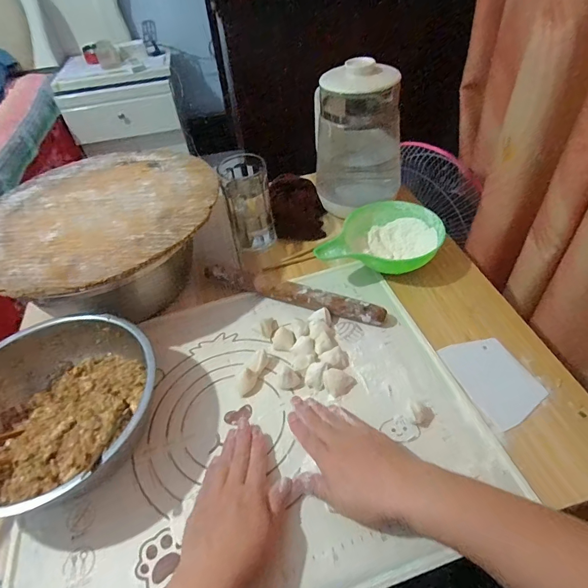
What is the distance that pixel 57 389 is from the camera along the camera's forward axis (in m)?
0.513

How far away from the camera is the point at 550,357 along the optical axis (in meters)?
0.500

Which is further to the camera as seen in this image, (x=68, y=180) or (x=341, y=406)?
(x=68, y=180)

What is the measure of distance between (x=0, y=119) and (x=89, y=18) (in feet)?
2.370

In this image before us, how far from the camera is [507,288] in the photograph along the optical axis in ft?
2.472

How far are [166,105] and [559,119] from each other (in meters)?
1.480

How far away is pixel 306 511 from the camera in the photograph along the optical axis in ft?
1.299

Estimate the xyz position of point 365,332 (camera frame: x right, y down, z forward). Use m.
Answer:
(0.097, 0.052, 0.552)

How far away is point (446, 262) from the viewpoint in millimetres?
620

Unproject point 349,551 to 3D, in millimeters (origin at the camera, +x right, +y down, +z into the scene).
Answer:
(51, 238, 373)

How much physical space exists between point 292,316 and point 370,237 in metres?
0.203

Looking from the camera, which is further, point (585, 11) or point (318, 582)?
point (585, 11)

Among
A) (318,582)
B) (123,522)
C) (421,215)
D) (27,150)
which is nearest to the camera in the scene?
(318,582)

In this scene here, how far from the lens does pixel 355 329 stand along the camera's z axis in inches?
21.82

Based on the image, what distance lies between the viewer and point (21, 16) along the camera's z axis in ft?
5.168

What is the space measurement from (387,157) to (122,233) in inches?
17.90

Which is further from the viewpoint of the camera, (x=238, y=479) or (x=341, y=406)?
(x=341, y=406)

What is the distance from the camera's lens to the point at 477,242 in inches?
31.01

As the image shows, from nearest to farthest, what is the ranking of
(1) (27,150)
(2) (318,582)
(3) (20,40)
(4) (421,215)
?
(2) (318,582) → (4) (421,215) → (1) (27,150) → (3) (20,40)

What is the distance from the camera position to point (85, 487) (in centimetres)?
43.4

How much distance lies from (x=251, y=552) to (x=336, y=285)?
0.374 meters

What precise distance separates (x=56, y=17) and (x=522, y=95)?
6.368ft

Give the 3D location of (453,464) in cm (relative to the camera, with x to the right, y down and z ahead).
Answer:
(16.5, 17.7, 42.0)
